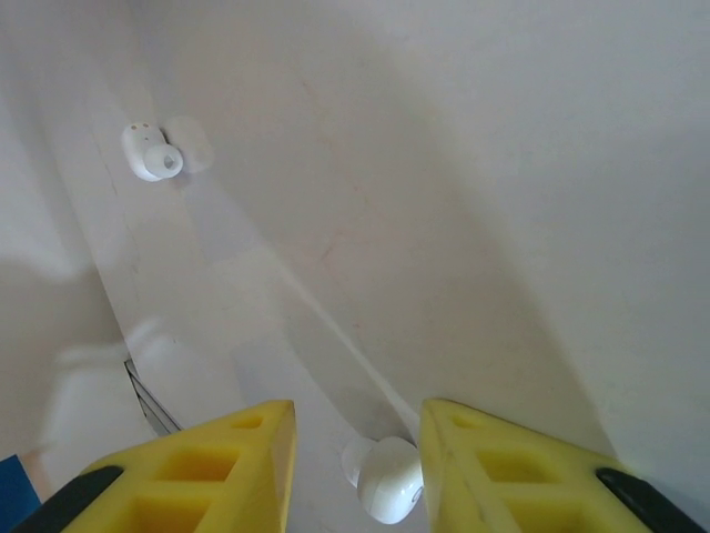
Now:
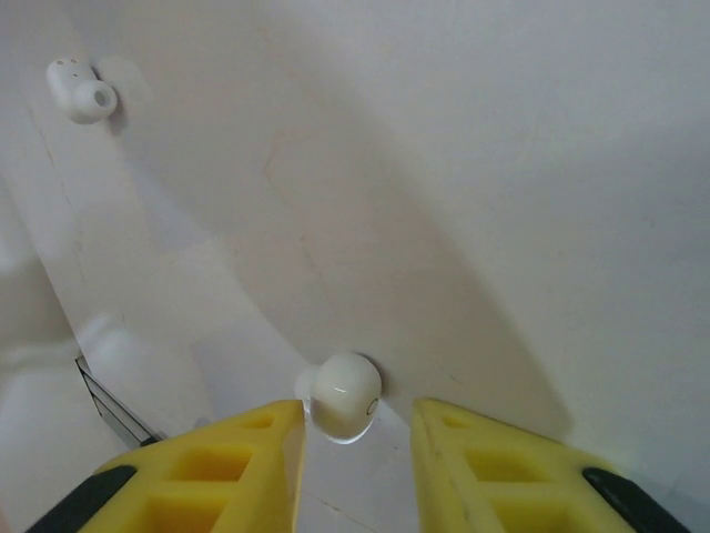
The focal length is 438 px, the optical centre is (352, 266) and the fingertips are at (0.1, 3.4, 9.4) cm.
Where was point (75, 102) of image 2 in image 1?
[145, 165]
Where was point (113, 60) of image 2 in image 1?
[181, 120]
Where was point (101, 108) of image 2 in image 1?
[168, 170]
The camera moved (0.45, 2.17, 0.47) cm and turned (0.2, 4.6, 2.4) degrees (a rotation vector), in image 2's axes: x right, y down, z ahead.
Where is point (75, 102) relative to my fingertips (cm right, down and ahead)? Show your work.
Same point in image 1: (145, 165)
Lens distortion: small
Corrected for the turn = (145, 165) rotated by (-0.2, -4.6, -2.4) degrees = (96, 172)
Disparity in y = 172 - 102 = 70 px
Pixels from centre = 172 - 266 = -94 px
Depth = (focal length * move down - pixels from centre * move ahead) / disparity = (438 * 2.17 - (-94) * 0.47) / 70 = (950.46 - (-44.18)) / 70 = 994.64 / 70 = 14.2 cm
Right of the camera = (x - centre x) * depth / focal length = (75 - 352) * 14.2 / 438 = -9.0 cm
Down from the camera = (y - centre y) * depth / focal length = (102 - 266) * 14.2 / 438 = -5.3 cm
Offset = (right, down, depth) - fingertips = (-9.0, -5.3, 14.2) - (0.1, 3.4, 9.4) = (-9.1, -8.7, 4.8) cm
Is that point where the fingertips would close? no
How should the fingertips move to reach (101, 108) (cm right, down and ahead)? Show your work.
Same point in image 1: (168, 170)
Lens distortion: small
Corrected for the turn = (168, 170) rotated by (-0.2, -4.6, -2.4) degrees = (121, 177)
Disparity in y = 177 - 108 = 69 px
Pixels from centre = 177 - 266 = -89 px
Depth = (focal length * move down - pixels from centre * move ahead) / disparity = (438 * 2.17 - (-89) * 0.47) / 69 = (950.46 - (-41.83)) / 69 = 992.29 / 69 = 14.4 cm
Right of the camera ~ -8.4 cm
Down from the camera ~ -5.3 cm
Offset = (right, down, depth) - fingertips = (-8.4, -5.3, 14.4) - (0.1, 3.4, 9.4) = (-8.5, -8.7, 5.0) cm
Is that point where the fingertips would close? no
